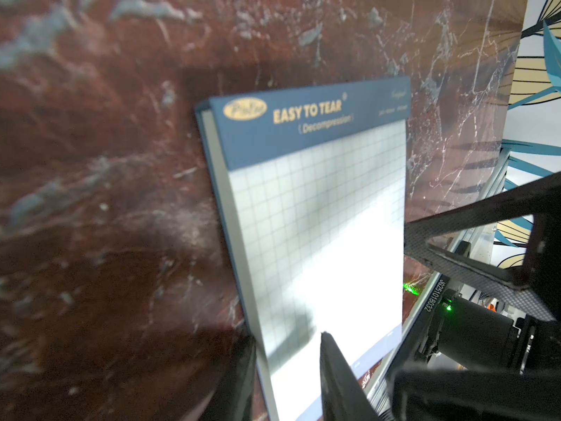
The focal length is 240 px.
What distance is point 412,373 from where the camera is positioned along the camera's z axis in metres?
0.057

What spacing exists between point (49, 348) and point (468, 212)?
0.531 ft

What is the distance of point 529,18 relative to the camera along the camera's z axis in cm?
30.5

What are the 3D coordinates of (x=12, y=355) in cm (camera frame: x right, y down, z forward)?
(-5.8, 2.9, 5.3)

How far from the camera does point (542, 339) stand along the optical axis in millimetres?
201

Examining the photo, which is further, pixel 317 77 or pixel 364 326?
pixel 364 326

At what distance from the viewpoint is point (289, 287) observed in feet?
0.282

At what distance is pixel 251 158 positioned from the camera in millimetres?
63

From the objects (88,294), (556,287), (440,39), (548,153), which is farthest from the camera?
(548,153)

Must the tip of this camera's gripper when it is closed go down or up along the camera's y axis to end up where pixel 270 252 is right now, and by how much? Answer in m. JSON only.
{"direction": "up", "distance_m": 0.038}

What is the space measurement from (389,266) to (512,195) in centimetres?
6.4

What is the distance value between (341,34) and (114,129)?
0.086 m

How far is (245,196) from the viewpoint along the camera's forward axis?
0.066 meters

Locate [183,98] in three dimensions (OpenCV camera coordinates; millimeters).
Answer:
(-25, -27, 62)

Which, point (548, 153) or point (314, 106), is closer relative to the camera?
point (314, 106)

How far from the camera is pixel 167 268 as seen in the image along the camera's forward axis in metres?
0.069

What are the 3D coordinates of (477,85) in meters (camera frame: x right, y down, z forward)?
(0.183, -0.108, 0.213)

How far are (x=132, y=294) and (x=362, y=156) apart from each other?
8.8cm

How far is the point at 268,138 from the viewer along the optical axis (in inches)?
2.53

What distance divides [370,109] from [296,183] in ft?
0.135

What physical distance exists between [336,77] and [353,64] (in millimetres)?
12

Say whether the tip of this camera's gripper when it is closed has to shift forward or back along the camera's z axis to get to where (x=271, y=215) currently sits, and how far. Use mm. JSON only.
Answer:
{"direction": "back", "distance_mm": 22}

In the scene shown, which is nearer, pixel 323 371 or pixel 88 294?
pixel 88 294

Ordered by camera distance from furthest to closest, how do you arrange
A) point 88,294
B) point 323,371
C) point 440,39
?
point 440,39 → point 323,371 → point 88,294

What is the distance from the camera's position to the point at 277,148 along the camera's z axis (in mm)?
67

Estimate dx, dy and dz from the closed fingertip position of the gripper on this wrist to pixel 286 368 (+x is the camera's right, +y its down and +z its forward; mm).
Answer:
(0, 10, 1)

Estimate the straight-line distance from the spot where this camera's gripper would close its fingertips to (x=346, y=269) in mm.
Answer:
38
